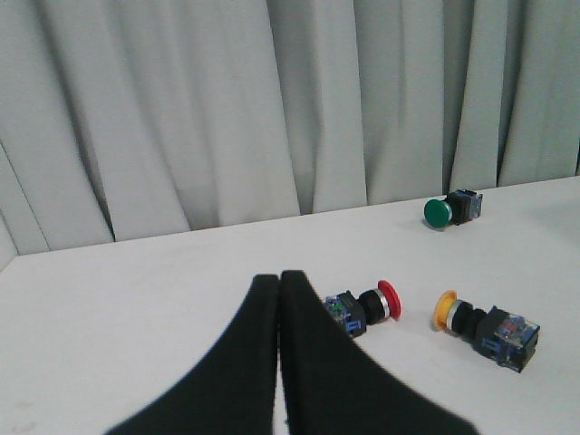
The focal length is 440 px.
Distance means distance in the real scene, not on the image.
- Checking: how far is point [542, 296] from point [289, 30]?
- 417 millimeters
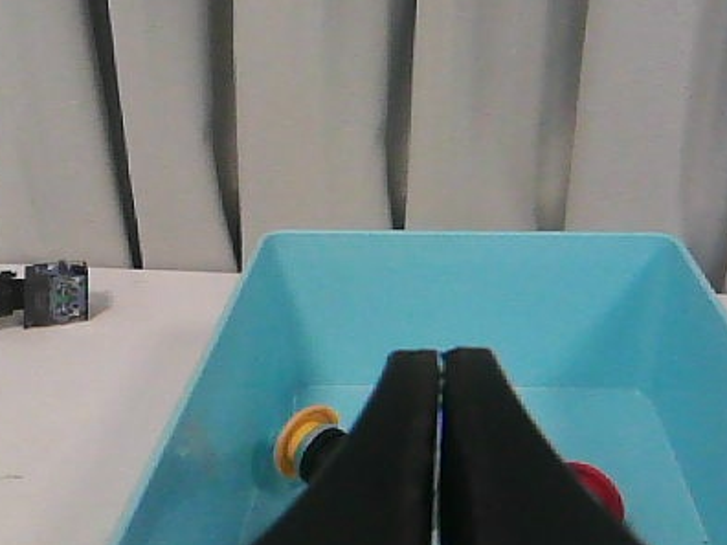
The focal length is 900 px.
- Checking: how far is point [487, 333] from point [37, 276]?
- 307 millimeters
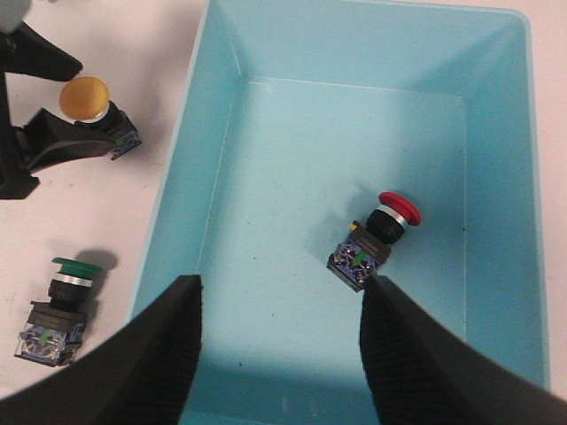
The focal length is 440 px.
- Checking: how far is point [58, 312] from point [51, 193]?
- 117 millimeters
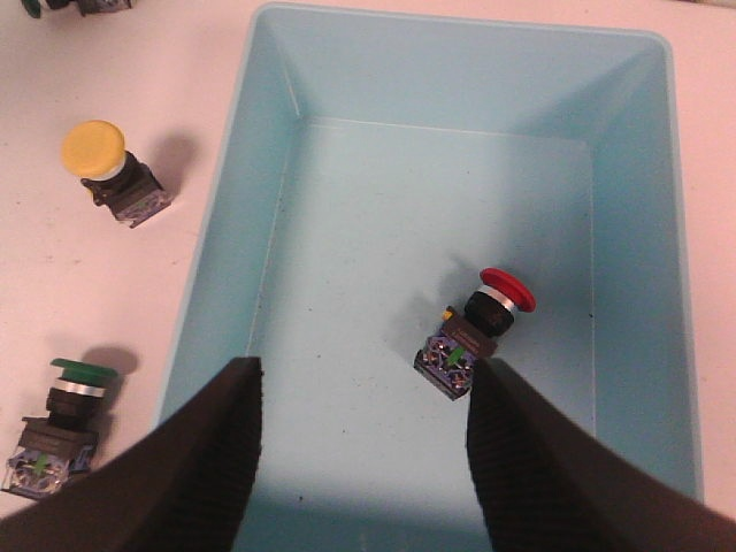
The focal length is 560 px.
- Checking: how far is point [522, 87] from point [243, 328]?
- 233 millimeters
